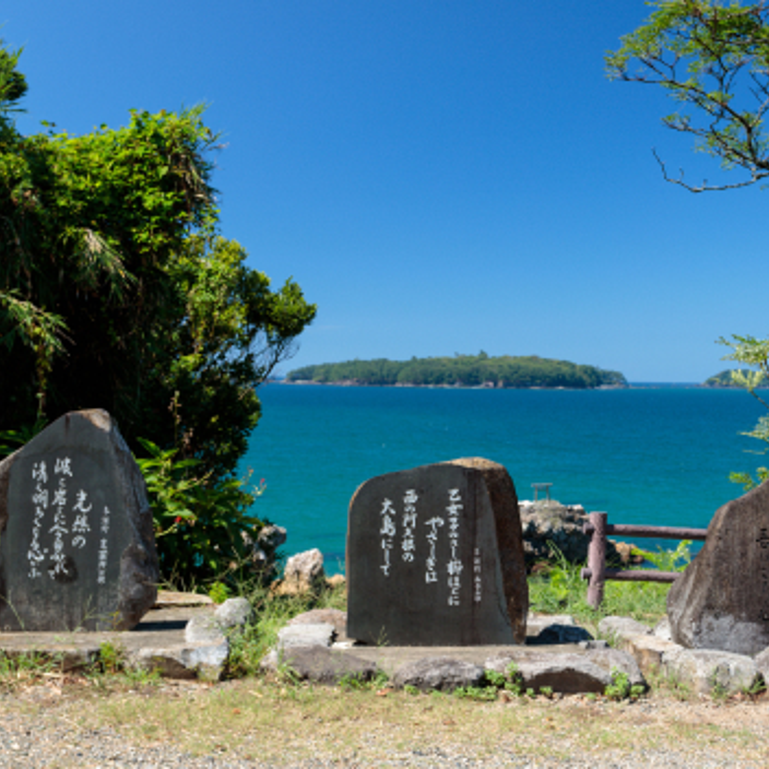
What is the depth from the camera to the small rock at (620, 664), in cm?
442.6
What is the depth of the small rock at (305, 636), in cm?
499.8
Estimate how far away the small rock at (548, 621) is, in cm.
555.9
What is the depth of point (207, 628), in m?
4.754
